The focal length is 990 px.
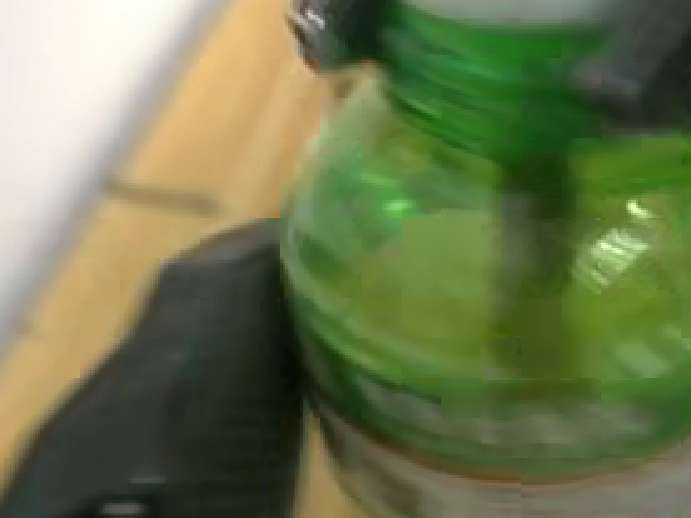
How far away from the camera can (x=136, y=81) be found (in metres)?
0.430

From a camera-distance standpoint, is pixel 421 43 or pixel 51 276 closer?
pixel 421 43

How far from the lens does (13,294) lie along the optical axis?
347mm

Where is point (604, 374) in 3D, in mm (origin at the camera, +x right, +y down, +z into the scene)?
(20, 9, 75)

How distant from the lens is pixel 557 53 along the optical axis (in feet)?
0.218

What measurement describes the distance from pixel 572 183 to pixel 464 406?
0.019 metres

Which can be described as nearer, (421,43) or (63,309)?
(421,43)

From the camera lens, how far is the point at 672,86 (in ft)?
0.198

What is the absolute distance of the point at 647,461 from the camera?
7.7 centimetres

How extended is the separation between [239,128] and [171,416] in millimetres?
346

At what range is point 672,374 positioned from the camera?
76mm

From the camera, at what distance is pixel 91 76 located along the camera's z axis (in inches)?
15.37

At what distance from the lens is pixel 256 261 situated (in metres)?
0.087

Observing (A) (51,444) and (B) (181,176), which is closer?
(A) (51,444)

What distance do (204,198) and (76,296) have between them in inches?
2.40

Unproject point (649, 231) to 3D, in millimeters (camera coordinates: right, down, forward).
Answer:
(23, -2, 73)

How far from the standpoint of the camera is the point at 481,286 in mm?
75

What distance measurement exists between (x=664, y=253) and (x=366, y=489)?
0.110 feet

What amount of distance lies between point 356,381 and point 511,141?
2.4 cm

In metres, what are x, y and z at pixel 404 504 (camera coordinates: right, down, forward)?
(0.005, 0.021, 0.086)
